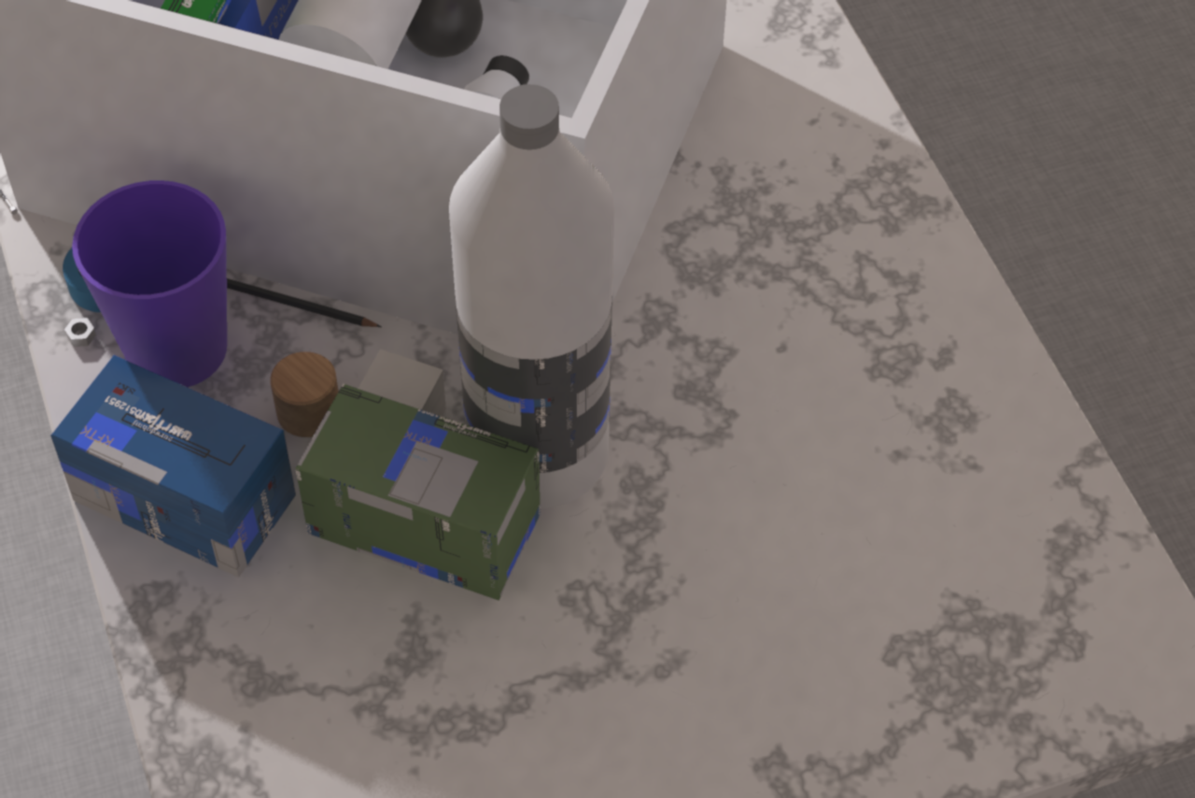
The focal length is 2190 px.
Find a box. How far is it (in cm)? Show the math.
Pixel: (420, 491)
Edges: (306, 450), (532, 529)
Size in the image = √((532 - 306)² + (529 - 450)²) = 239 px
Actual size ≈ 14.2 cm
Depth = focal length × actual size / size in the image = 2190 × 14.2 / 239 = 130.1 cm
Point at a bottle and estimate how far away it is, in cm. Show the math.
Pixel: (536, 294)
Edges: (456, 296), (611, 296)
Size in the image = 611 - 456 = 155 px
Actual size ≈ 8.5 cm
Depth = focal length × actual size / size in the image = 2190 × 8.5 / 155 = 120.1 cm
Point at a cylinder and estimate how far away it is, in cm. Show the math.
Pixel: (302, 391)
Edges: (274, 399), (337, 389)
Size in the image = √((337 - 274)² + (399 - 389)²) = 64 px
Actual size ≈ 3.9 cm
Depth = focal length × actual size / size in the image = 2190 × 3.9 / 64 = 133.5 cm
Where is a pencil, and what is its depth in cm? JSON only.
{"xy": [300, 304], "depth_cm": 141.0}
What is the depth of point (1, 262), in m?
2.628
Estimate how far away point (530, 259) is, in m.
1.136
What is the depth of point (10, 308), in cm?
258.8
